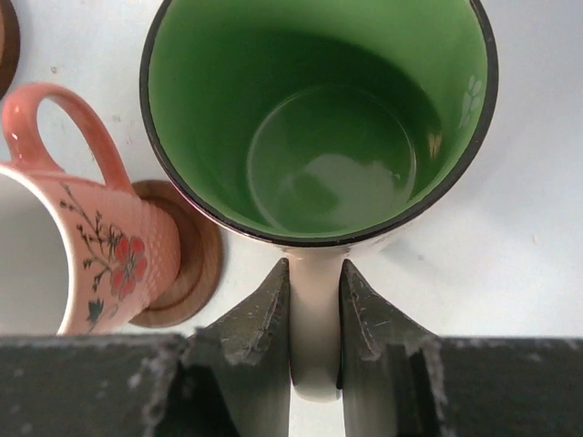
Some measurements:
The camera sees the surface at [110, 265] at a depth of 15 centimetres.
The camera sees the surface at [335, 188] at a depth of 17 centimetres.
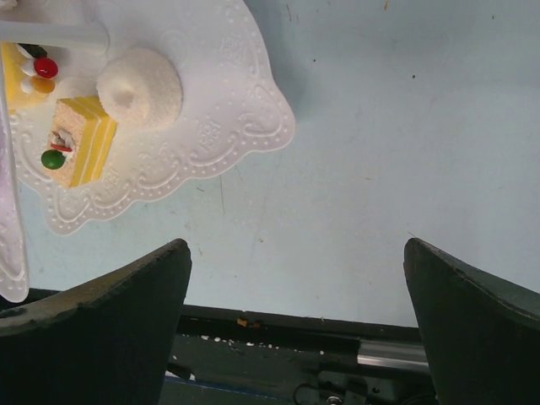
The camera sees the surface at [247, 171] at a depth of 28 centimetres.
The camera sees the surface at [170, 38] at a depth of 26 centimetres.
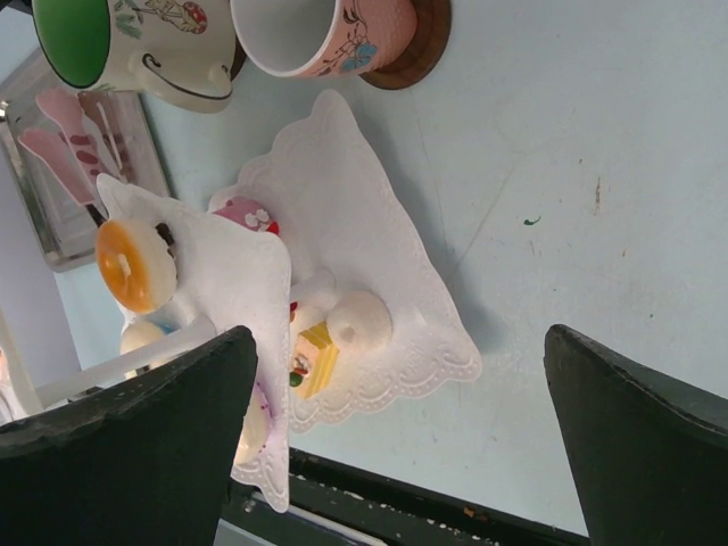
The camera sees the surface at [397, 134] at a depth of 37 centimetres.
The camera sees the surface at [592, 122] at a depth of 29 centimetres.
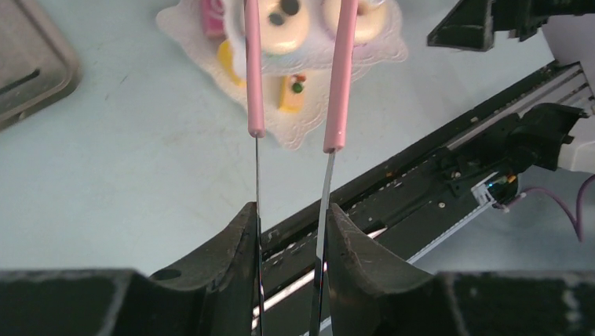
The camera sees the surface at [216, 119] at a depth of 46 centimetres.
The camera sees the surface at [297, 89] at a depth of 44 centimetres.
